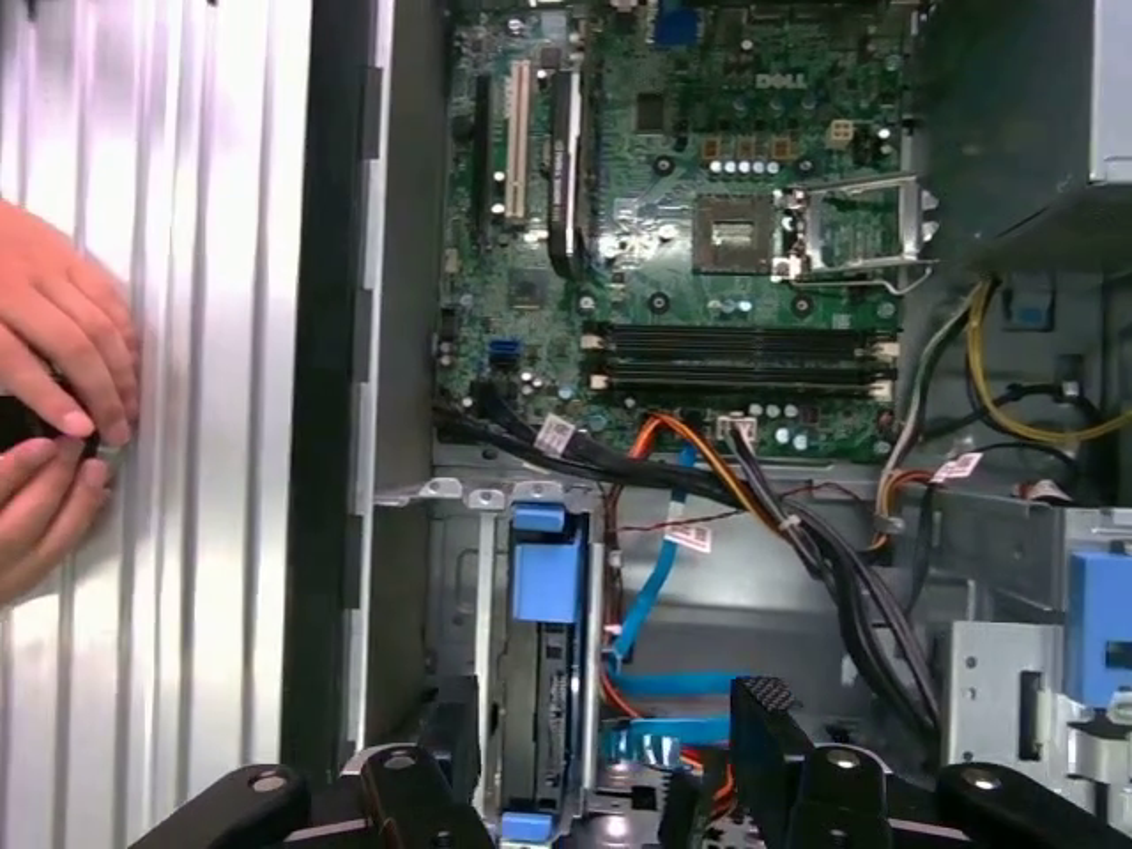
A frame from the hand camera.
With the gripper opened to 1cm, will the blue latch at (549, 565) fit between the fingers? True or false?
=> false
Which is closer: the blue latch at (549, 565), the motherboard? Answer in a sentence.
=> Between the blue latch at (549, 565) and the motherboard, the one more in the foreground is the blue latch.
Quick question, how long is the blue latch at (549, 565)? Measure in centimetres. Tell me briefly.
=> Along its longest axis, the blue latch at (549, 565) measures 4.1cm.
